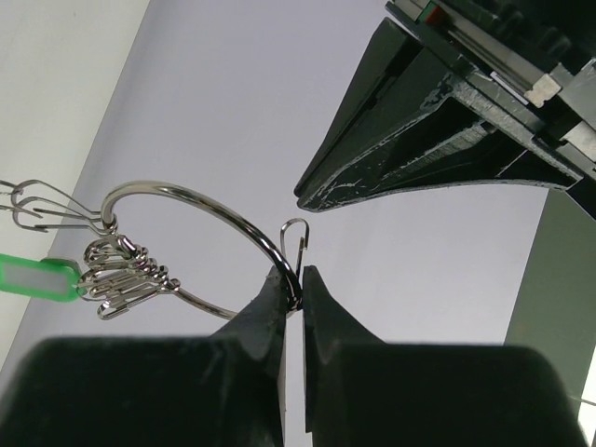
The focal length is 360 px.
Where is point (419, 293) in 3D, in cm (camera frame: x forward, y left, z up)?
(74.2, -24.7, -13.9)

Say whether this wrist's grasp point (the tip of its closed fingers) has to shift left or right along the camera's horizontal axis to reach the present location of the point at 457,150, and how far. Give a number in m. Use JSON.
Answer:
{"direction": "right", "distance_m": 0.068}

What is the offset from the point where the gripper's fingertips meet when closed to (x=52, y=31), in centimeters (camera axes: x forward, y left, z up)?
(31.9, 32.1, 27.2)

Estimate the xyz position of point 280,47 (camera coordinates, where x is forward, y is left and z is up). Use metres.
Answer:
(0.727, 0.037, 0.360)

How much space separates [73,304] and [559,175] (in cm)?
75.8

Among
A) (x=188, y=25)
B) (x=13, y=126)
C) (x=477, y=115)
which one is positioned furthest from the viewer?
(x=188, y=25)

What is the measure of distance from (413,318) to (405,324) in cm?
1.9

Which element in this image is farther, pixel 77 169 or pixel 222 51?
pixel 222 51

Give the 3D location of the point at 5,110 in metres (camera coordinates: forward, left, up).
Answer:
(0.434, 0.356, 0.140)

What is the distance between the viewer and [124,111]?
68.6cm

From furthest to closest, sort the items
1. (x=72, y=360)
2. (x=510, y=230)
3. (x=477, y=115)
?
1. (x=510, y=230)
2. (x=477, y=115)
3. (x=72, y=360)

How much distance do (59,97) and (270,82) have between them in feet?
1.209

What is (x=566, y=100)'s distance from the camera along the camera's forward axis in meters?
0.113

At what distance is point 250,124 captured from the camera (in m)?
0.716

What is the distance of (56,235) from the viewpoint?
2.143ft

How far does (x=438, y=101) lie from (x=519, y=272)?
0.793 metres

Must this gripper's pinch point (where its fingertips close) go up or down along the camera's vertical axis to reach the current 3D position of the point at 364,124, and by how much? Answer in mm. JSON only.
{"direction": "up", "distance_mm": 56}

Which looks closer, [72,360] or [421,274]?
[72,360]

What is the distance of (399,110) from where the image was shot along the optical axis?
4.88 inches

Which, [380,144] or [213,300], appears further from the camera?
[213,300]

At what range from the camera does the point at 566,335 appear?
1082 millimetres

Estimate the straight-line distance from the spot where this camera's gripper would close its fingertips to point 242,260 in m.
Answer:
0.573

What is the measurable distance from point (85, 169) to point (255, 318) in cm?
71.1

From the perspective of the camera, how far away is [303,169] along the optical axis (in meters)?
0.728

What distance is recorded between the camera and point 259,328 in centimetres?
8.0

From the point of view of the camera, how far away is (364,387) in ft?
0.104
